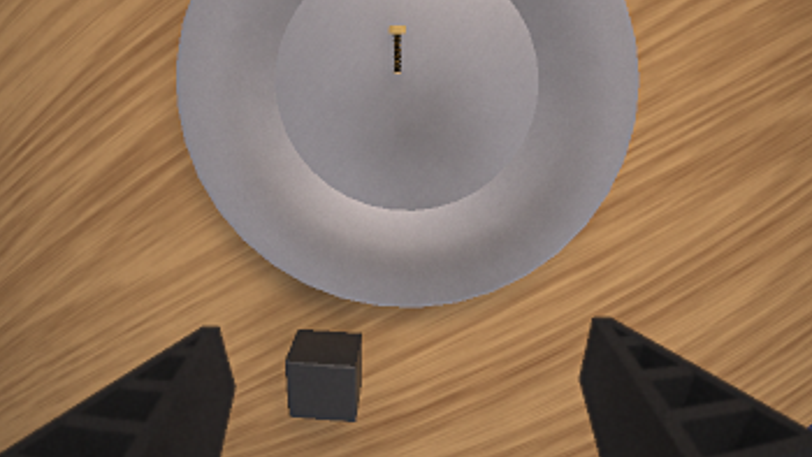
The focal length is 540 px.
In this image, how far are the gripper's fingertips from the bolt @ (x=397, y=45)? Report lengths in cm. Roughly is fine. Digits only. 21
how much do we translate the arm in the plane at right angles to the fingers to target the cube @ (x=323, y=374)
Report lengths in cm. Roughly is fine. left by 5, down by 14
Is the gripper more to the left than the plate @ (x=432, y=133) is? yes
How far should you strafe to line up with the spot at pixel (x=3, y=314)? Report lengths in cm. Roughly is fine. left by 32
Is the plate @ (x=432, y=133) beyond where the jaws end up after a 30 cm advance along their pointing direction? no
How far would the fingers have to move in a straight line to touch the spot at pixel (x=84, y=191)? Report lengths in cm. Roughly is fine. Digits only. 31
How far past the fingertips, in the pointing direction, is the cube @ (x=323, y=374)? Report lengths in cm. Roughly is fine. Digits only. 15
